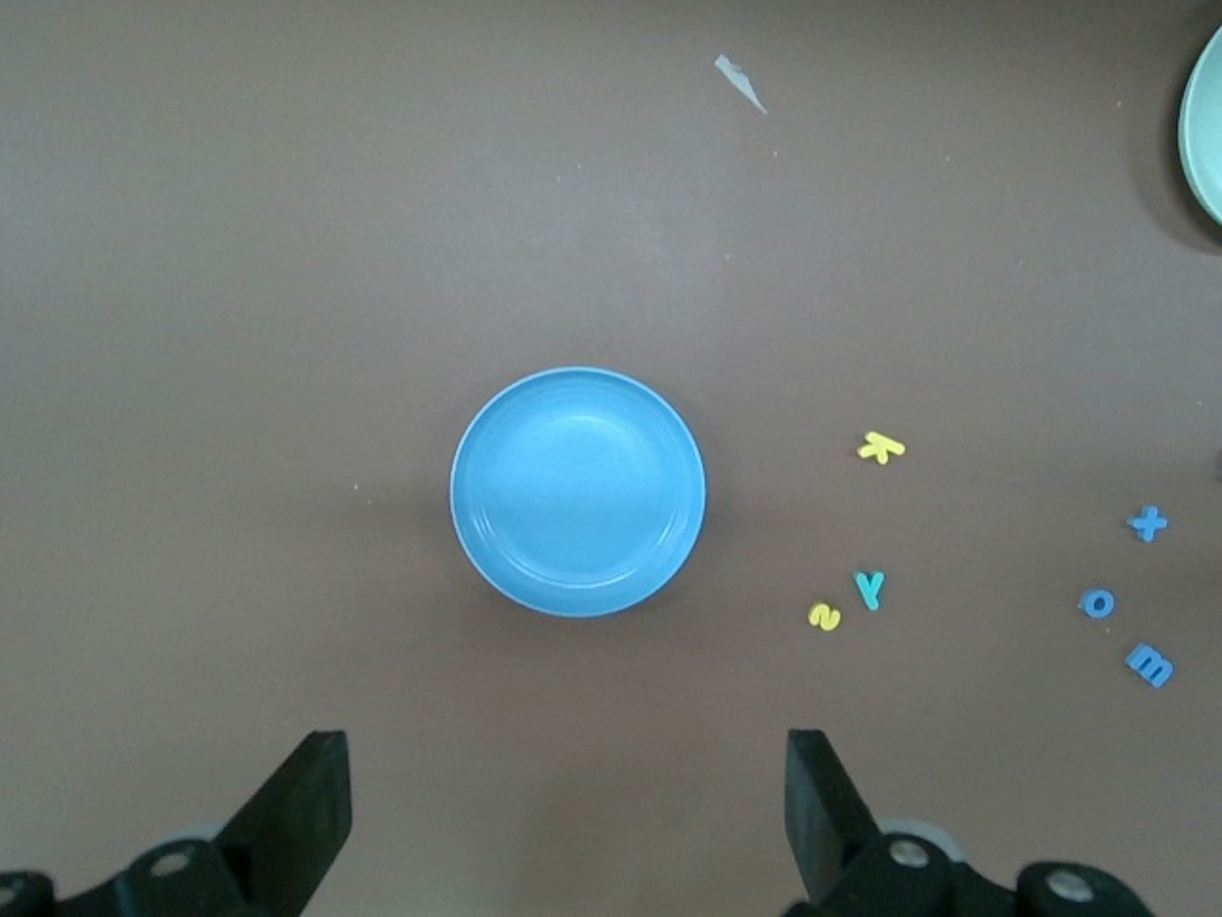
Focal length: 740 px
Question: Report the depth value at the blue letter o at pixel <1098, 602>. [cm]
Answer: About 62.8 cm from the camera.

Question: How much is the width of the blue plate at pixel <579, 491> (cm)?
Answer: Best guess: 19.6 cm.

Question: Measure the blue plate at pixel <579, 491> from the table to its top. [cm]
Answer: It's 2.0 cm tall.

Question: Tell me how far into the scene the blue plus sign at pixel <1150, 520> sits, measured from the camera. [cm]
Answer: 61.9 cm, roughly.

